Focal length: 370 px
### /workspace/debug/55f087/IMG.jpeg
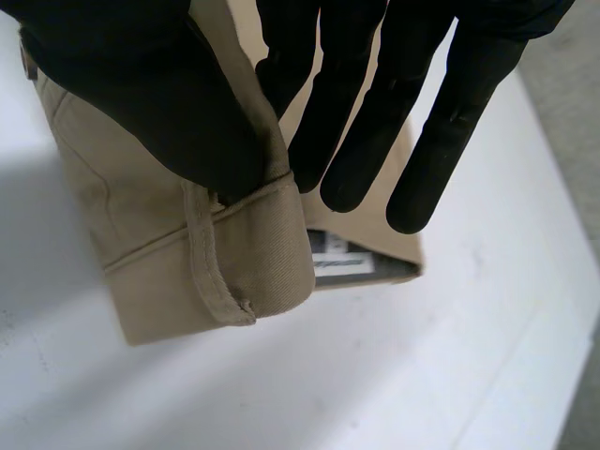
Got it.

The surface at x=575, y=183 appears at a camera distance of 65.0 cm.
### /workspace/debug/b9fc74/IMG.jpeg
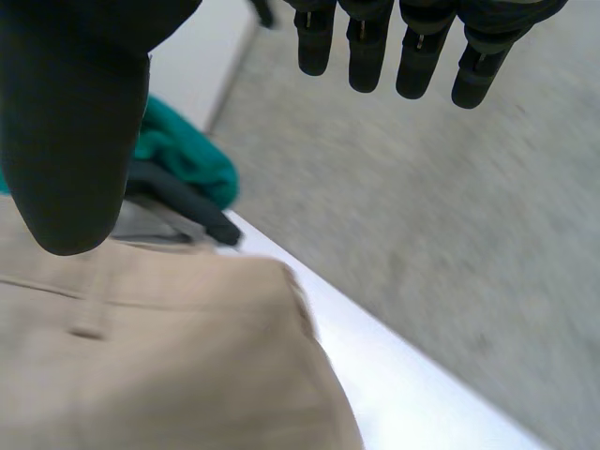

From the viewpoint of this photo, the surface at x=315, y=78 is 79.9 cm away.
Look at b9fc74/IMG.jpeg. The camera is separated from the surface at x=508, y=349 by 56.4 cm.
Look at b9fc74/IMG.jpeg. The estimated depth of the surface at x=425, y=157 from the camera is 65.9 cm.
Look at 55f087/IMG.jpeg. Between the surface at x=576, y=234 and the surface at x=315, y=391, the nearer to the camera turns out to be the surface at x=315, y=391.
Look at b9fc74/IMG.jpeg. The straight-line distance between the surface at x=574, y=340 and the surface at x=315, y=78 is 65.9 cm.
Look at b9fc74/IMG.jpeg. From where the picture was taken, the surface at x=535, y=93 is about 57.3 cm away.
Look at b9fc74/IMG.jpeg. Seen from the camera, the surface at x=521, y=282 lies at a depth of 56.2 cm.
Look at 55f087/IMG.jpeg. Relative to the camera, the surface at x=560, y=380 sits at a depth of 46.7 cm.
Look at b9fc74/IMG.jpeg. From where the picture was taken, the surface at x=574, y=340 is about 52.2 cm away.
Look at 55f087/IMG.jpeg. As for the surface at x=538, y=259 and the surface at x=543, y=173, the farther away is the surface at x=543, y=173.
